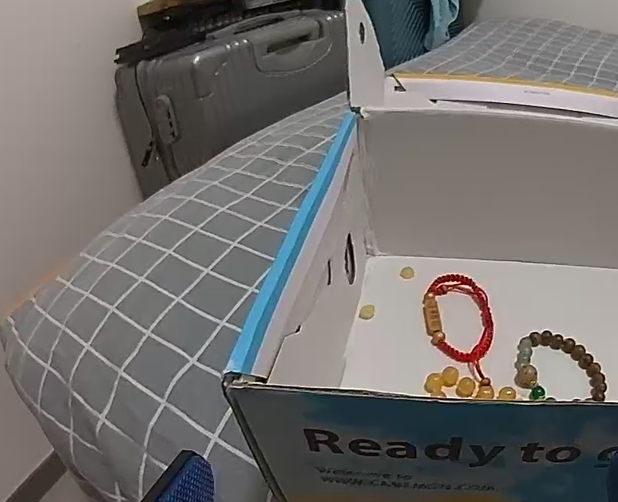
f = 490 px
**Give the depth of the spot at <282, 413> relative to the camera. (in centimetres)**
Somewhere near 14.6 cm.

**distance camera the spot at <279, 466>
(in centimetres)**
Estimated at 17.1 cm.

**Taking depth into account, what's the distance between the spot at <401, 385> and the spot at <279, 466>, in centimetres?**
Best guess: 12.5 cm.

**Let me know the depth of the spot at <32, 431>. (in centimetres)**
84.1 cm or so.

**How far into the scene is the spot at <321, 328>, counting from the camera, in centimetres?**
Around 24.5 cm.

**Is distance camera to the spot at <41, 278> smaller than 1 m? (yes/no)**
Yes.

